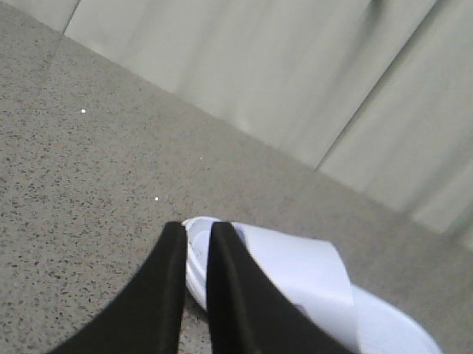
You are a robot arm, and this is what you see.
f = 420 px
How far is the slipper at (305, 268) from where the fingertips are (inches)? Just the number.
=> 8.2
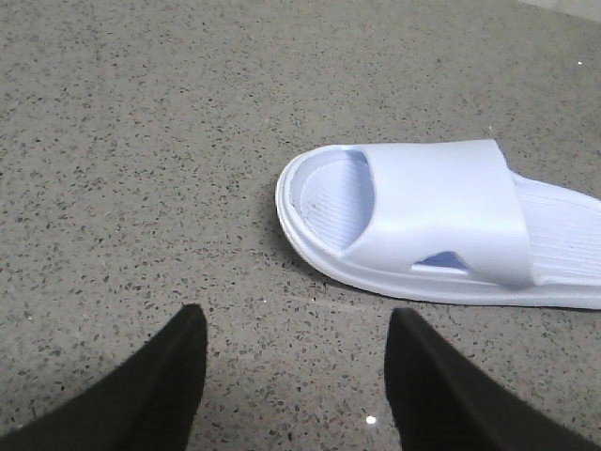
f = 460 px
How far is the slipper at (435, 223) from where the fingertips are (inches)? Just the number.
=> 5.3
